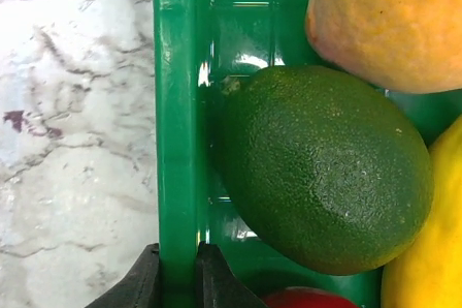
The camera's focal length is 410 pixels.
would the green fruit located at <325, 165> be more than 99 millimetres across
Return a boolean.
False
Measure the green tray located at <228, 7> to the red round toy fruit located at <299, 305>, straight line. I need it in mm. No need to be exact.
~120 millimetres.
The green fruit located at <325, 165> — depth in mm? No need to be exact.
~119 millimetres.
